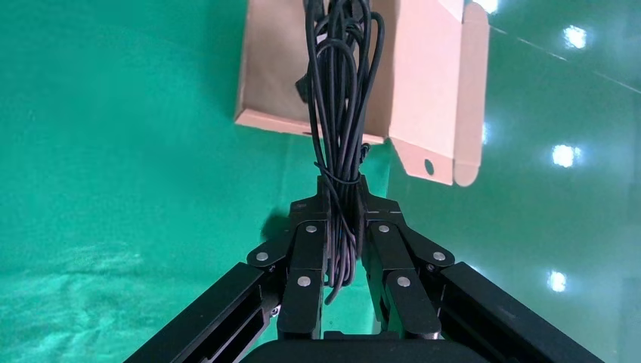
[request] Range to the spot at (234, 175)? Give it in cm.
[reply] It's roughly 37.0 cm from the lens.
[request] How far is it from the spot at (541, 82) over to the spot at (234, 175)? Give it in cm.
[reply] It comes to 56.3 cm.
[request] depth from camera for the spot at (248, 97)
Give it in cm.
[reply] Approximately 37.4 cm.
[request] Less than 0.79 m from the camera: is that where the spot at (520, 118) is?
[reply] yes
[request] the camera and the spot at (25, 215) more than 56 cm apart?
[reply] no
